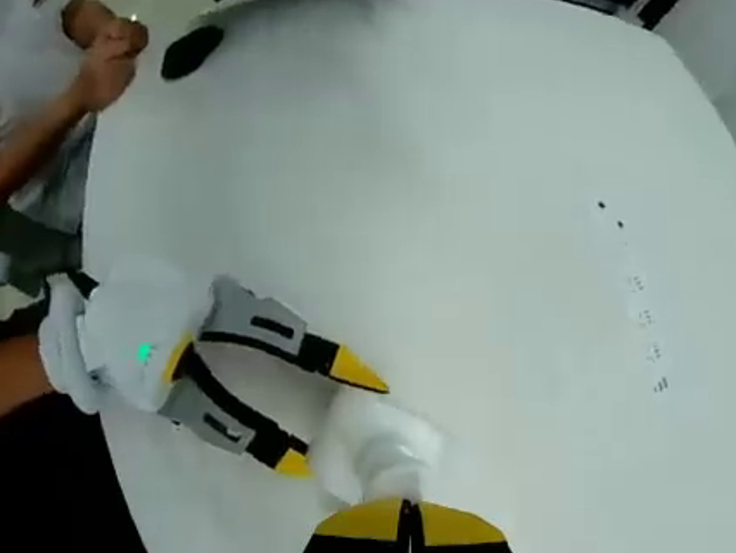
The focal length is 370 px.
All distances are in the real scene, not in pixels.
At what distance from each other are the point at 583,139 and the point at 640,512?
482 millimetres

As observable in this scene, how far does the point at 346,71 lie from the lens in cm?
39.3

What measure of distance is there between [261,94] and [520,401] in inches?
16.91

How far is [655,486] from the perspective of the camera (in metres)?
0.285

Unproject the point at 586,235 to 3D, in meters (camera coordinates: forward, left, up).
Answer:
(0.359, -0.243, 0.054)

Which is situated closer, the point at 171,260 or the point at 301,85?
the point at 171,260

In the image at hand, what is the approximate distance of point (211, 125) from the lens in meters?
0.361

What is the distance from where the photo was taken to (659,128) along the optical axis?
1.450 ft

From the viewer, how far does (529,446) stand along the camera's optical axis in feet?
0.961

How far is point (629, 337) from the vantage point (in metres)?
0.331

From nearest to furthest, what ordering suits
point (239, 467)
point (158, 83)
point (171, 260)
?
point (239, 467)
point (171, 260)
point (158, 83)

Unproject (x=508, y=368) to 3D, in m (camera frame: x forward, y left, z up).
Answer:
(0.312, -0.130, -0.083)

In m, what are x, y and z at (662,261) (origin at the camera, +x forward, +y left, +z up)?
(0.365, -0.381, 0.035)

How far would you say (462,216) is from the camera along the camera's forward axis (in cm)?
34.9

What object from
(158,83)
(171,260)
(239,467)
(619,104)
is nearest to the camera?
(239,467)

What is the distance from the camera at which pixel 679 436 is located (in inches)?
11.98

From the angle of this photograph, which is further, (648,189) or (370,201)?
(648,189)

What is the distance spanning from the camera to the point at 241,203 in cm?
33.6

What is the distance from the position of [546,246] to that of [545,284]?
43mm

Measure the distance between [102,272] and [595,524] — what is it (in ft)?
1.950

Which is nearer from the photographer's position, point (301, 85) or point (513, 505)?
point (513, 505)

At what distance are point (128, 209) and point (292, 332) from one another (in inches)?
10.20

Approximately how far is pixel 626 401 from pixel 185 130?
579 millimetres
